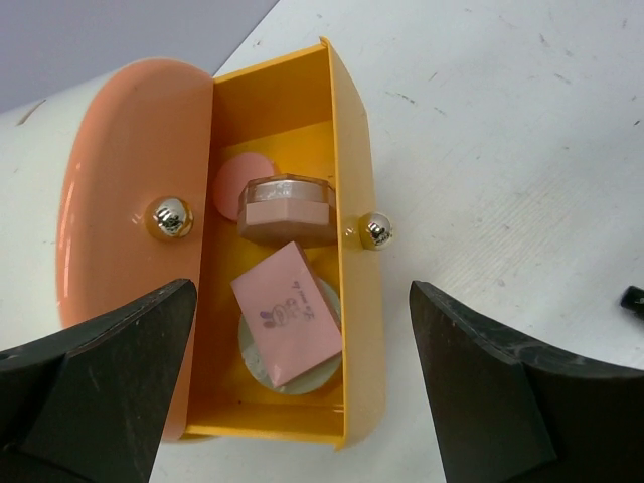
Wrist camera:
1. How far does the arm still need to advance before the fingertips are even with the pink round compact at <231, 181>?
147mm.
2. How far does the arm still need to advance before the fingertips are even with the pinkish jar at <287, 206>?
78mm.
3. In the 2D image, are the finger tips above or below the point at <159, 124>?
Below.
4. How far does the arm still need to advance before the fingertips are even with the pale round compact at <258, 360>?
19mm.
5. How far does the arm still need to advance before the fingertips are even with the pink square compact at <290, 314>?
36mm.
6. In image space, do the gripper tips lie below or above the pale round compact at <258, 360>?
Above.
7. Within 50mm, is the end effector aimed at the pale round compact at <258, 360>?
No.
